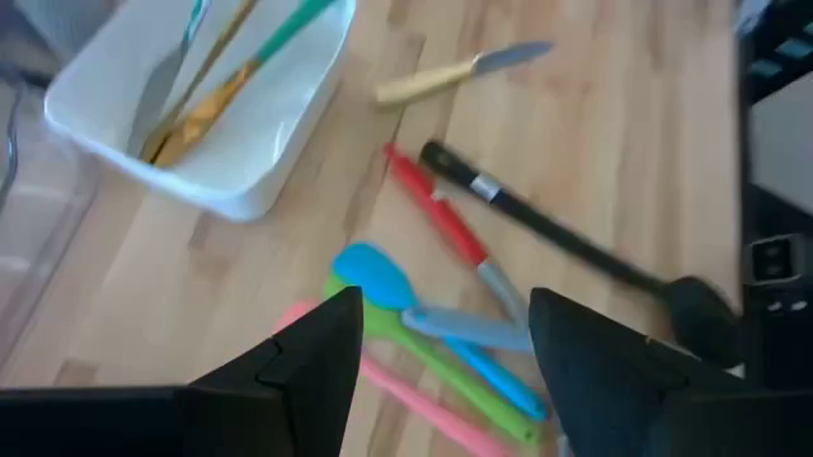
Query: To get the white dish seen at (x=254, y=160) out of the picture by the shortest sideways route, do I slide it right or left?
Result: Left.
Query: Ignoring the half of the frame that the part of the white dish seen at (x=254, y=160) is missing from, which half remains to look at, right or left?
Result: Left.
